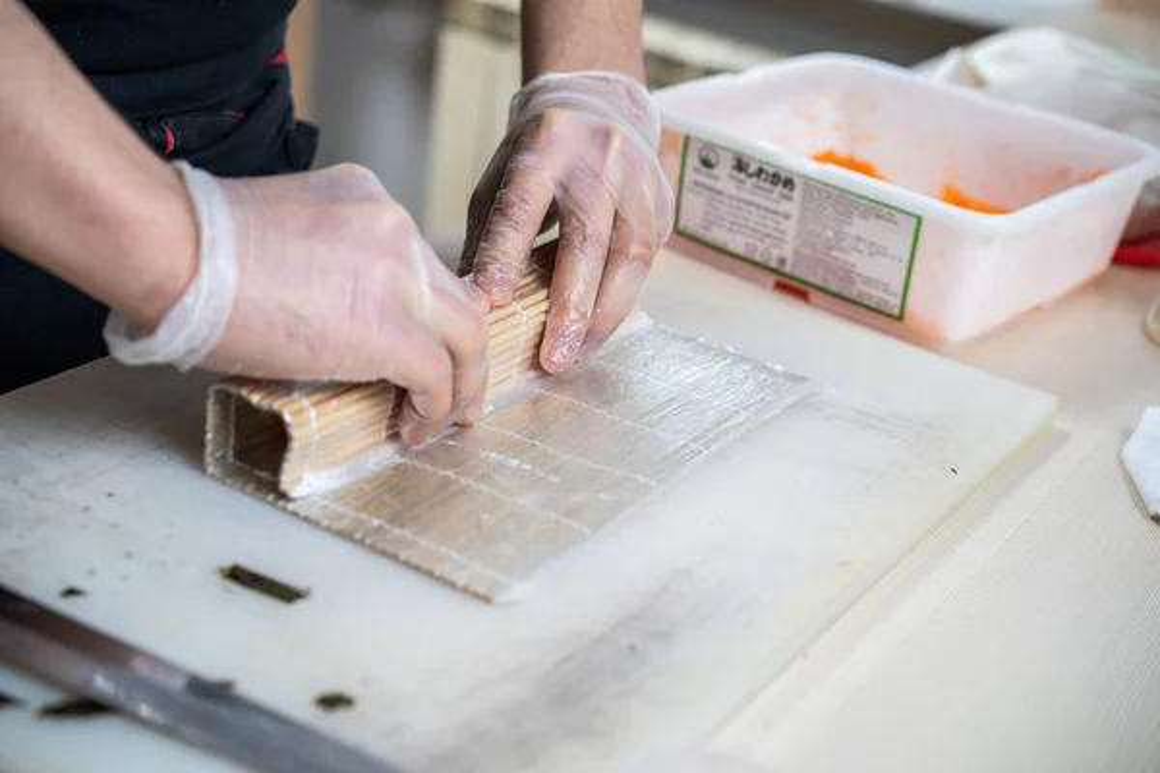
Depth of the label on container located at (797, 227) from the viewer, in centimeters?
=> 102 cm
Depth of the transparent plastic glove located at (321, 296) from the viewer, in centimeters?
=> 79 cm
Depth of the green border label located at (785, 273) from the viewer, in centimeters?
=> 104 cm
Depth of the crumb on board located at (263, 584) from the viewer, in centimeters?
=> 77 cm
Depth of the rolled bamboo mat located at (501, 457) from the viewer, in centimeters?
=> 85 cm
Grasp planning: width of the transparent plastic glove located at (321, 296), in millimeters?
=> 114 mm
